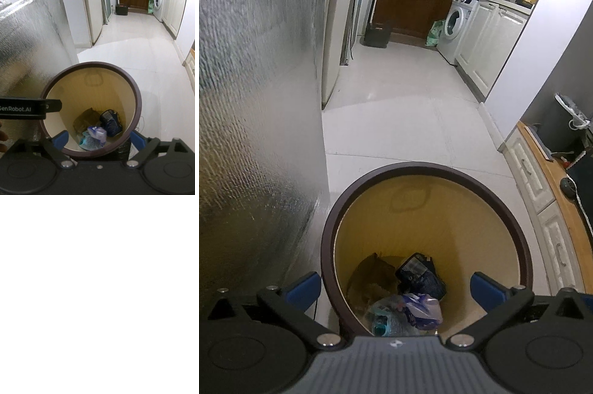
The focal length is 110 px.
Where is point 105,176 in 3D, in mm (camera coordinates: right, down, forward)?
(4, 38, 44)

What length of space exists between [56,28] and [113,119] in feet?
1.37

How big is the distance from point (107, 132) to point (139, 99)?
0.769 ft

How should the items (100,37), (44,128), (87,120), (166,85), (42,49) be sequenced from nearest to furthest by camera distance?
(44,128) < (42,49) < (87,120) < (166,85) < (100,37)

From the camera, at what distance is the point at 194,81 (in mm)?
740

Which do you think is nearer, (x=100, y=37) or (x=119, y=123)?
(x=119, y=123)

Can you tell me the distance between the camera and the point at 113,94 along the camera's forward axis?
1.228 ft

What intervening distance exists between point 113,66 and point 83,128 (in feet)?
0.93

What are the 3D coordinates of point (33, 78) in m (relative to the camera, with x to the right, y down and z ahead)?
(-0.202, -0.061, 0.309)

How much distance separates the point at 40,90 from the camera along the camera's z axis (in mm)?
352

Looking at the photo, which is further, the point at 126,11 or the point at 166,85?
the point at 126,11

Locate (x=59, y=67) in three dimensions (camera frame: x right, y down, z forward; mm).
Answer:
(-154, -121, 424)

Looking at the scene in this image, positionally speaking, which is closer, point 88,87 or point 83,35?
point 88,87

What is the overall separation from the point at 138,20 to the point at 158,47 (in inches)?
38.25

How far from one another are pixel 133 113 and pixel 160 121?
60.7cm

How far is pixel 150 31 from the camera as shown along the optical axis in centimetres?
134.9

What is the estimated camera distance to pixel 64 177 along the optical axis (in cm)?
4.3

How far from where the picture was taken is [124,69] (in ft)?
3.18

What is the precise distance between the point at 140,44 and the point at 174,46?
0.51 metres

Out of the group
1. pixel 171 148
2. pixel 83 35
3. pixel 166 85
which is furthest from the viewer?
pixel 83 35

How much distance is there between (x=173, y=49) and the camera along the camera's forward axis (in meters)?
1.10

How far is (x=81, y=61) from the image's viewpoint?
109.8 cm

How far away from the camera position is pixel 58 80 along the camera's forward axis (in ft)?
1.00
